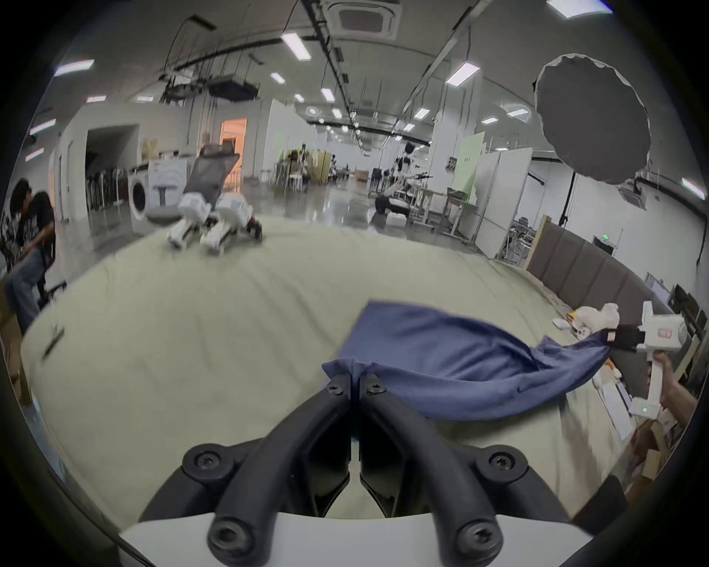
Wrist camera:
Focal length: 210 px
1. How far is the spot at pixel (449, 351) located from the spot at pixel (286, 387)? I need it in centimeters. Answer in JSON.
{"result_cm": 28.5}
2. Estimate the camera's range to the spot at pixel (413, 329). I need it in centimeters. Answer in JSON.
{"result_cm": 38.9}
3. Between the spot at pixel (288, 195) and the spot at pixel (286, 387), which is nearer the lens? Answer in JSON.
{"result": "spot at pixel (286, 387)"}
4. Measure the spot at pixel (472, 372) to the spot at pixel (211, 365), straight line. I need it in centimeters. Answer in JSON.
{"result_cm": 41.2}
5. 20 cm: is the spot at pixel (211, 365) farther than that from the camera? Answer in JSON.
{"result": true}
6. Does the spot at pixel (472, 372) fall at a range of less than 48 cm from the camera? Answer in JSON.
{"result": true}
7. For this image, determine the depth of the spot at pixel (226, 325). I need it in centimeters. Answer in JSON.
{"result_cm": 32.1}
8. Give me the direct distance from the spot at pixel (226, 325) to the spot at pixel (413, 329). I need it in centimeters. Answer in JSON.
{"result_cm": 34.8}
